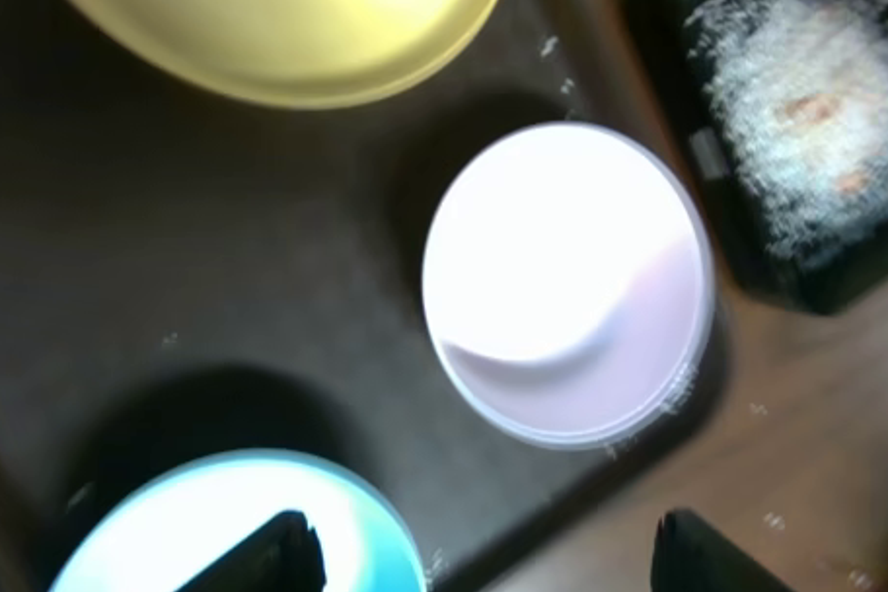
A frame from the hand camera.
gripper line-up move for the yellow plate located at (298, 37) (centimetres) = left by 6.9 / up by 6.3
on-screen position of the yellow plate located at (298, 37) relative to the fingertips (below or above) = above
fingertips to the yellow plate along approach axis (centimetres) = 19.7
